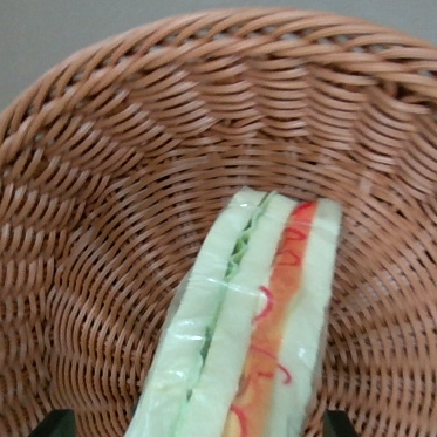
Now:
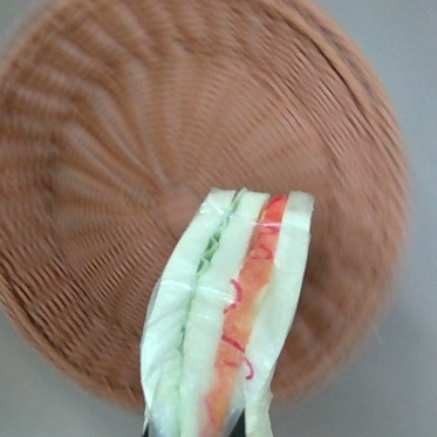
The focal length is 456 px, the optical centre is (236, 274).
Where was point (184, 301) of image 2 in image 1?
moved
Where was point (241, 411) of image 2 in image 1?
moved
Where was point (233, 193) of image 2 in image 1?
moved
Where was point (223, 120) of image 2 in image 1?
hidden
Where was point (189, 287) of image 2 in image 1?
moved
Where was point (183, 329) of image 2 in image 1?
moved
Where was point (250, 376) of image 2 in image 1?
moved
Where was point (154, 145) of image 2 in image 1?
hidden
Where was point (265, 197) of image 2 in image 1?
moved
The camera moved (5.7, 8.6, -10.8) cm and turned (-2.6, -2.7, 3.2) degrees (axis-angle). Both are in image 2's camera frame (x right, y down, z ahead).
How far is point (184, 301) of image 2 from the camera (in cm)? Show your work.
Match in image 1: it moved, so can't triangulate
Depth: about 14.9 cm
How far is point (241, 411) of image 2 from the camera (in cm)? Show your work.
Match in image 1: it moved, so can't triangulate
Depth: about 13.5 cm
